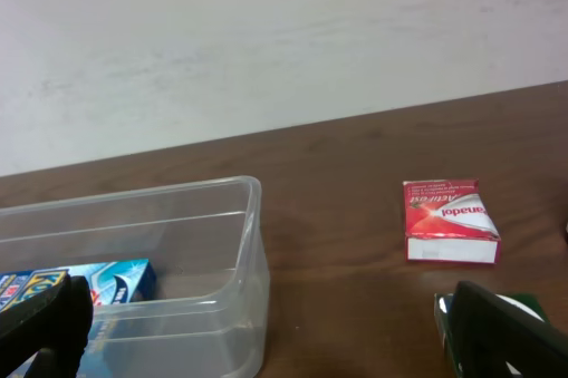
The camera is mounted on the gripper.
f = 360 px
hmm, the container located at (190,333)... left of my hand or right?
left
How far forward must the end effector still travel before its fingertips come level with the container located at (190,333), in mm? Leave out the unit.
81
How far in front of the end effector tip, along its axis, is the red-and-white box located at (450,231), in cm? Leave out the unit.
17.8
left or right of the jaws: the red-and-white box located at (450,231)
right
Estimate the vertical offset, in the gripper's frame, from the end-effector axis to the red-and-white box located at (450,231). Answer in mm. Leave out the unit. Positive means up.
-92
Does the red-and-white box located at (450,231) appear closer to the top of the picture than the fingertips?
yes
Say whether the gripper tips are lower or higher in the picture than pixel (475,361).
higher
